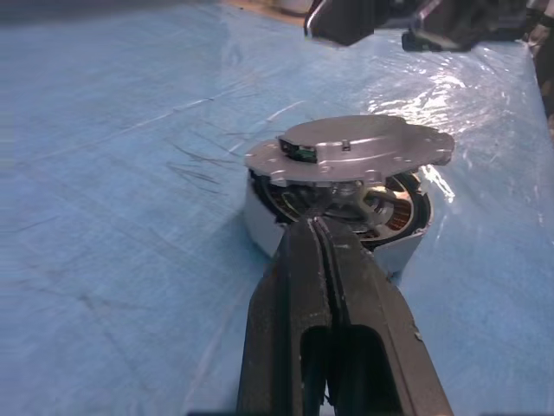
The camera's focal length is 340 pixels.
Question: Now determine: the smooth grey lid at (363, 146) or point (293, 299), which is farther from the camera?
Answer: smooth grey lid at (363, 146)

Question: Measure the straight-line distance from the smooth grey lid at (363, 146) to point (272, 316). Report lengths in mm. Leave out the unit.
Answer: 104

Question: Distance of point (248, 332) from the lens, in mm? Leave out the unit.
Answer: 62

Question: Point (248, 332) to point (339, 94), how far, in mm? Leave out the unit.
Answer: 342

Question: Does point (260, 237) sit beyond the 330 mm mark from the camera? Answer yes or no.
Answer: no

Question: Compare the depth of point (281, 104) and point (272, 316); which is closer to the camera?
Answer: point (272, 316)

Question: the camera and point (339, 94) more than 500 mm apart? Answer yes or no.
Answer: no

